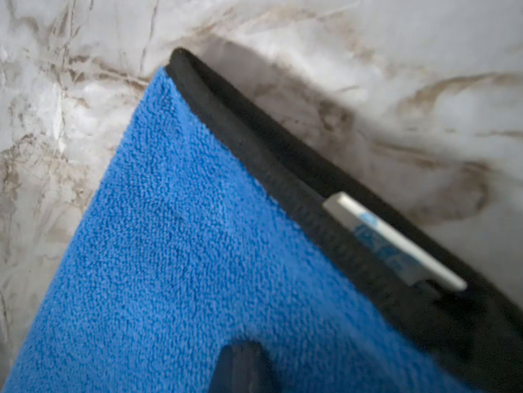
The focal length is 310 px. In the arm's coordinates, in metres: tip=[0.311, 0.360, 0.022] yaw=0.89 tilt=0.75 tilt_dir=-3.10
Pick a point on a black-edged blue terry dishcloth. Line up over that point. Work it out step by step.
Black-edged blue terry dishcloth: at (190, 292)
Spot straight below the gripper: (252, 354)
Offset right in the picture ≈ -0.019 m
Offset up in the picture ≈ 0.018 m
Picture right, in the arm's axes = (cos(yaw), sin(yaw)) = (cos(0.89), sin(0.89)) = (0.629, 0.777)
Picture up, in the arm's axes = (-sin(yaw), cos(yaw)) = (-0.777, 0.629)
Move = offset right · picture right + offset up · picture up = -0.019 · (0.629, 0.777) + 0.018 · (-0.777, 0.629) = (-0.026, -0.003) m
Target = tip + move = (0.311, 0.360) + (-0.026, -0.003) = (0.285, 0.357) m
Distance to move = √((-0.026)² + (-0.003)²) = 0.026 m
Lined up to begin with (within 0.02 m)? 0.026 ≥ 0.02, so no
